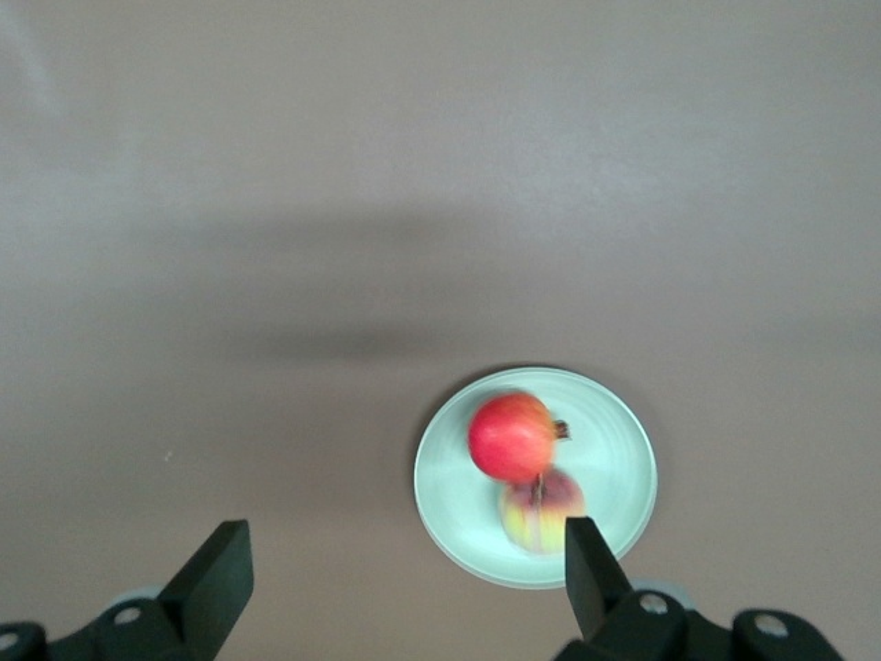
To bring the tool in line with the red fruit at (515,433), nudge it right.
The gap between the jaw tips and the pale green plastic plate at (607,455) is about 383 millimeters.
In the gripper's forward direction, the gap from the tips to the red fruit at (515,433) measures 263 millimeters.
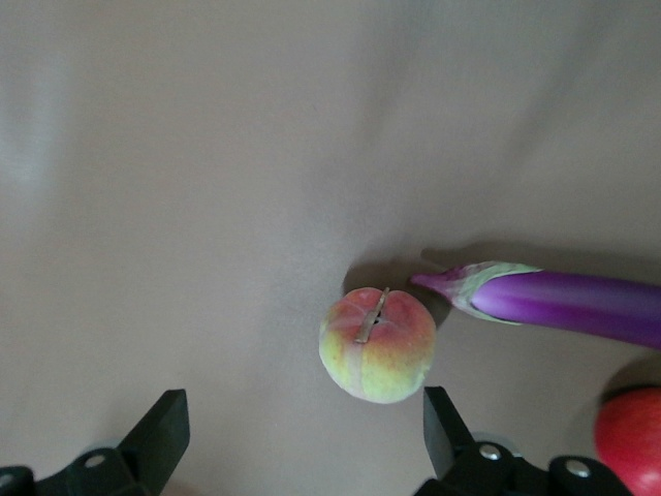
To bring the tool in line with the peach at (377,335), nudge it right.
In the gripper's forward direction, the gap from the tips to the peach at (377,335) measures 71 millimeters.
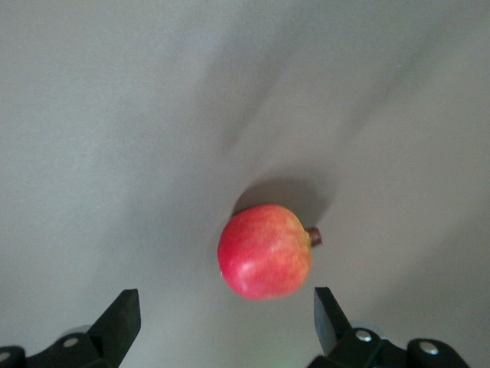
To bring the tool in line with the red fruit, nudge it right.
In the gripper's forward direction, the gap from the tips to the red fruit measures 51 millimeters.
